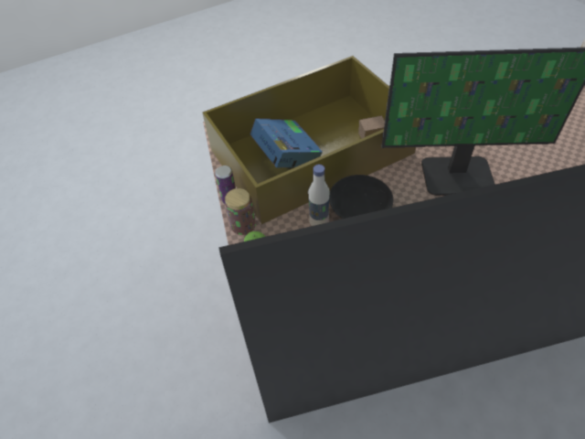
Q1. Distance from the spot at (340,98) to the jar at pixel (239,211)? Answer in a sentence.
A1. A straight line from the jar at pixel (239,211) to the spot at (340,98) would be 0.74 m long.

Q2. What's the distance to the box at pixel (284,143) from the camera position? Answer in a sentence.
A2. From where the picture was taken, the box at pixel (284,143) is about 1.56 m away.

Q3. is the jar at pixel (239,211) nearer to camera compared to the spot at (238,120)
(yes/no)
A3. yes

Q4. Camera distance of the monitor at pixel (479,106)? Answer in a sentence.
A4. The monitor at pixel (479,106) is at a depth of 1.36 m.

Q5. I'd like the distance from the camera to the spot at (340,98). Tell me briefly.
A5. The spot at (340,98) sits 1.86 m from the camera.

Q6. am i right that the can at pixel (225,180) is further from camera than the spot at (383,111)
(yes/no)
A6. no

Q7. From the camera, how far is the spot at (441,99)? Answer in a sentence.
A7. Relative to the camera, the spot at (441,99) sits at a depth of 1.34 m.

